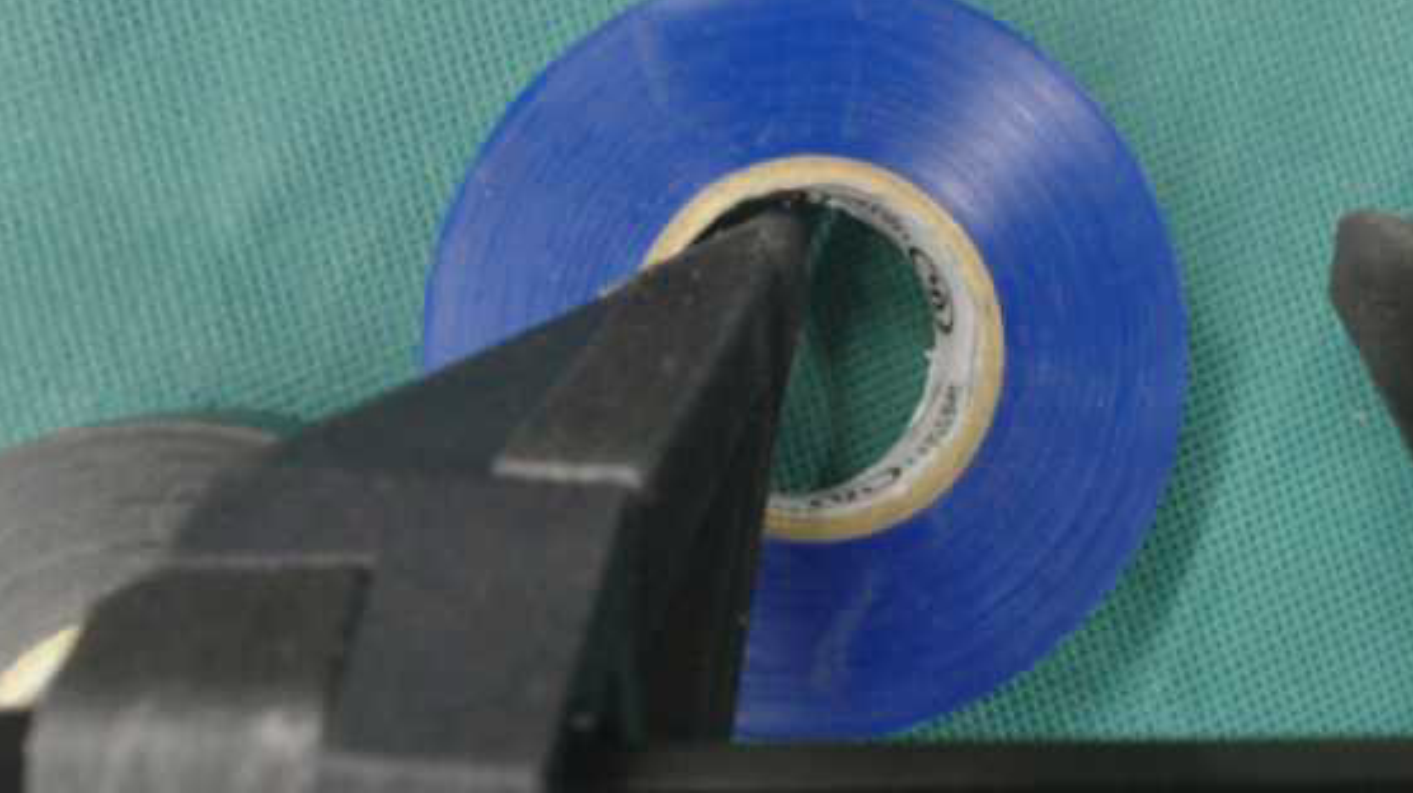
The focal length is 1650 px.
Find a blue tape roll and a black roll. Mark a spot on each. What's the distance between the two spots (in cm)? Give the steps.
Blue tape roll: pixel (992, 540), depth ≈ 15.8 cm
Black roll: pixel (77, 514), depth ≈ 14.6 cm
Offset across the image ≈ 8.2 cm
Depth offset = 15.8 - 14.6 = 1.2 cm
Distance = √(offset across the image² + depth offset²) = √(8.2² + 1.2²) = 8.3 cm
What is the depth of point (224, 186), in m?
0.168
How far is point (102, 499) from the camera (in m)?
0.146
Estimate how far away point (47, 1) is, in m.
0.166
